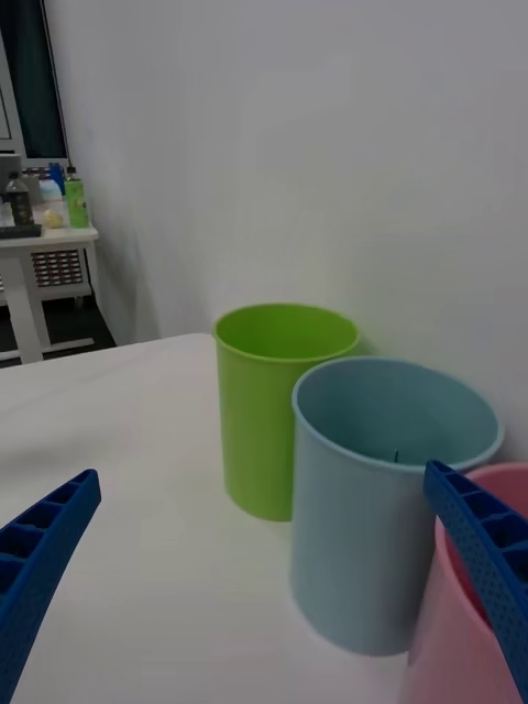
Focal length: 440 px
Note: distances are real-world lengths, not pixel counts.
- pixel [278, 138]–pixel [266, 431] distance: 42 centimetres.
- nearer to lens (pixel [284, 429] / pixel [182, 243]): Pixel [284, 429].
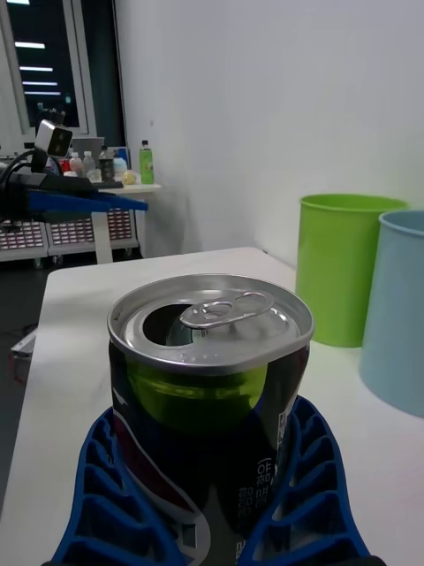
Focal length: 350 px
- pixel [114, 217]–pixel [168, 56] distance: 202 centimetres.
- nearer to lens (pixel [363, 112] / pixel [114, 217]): Pixel [363, 112].
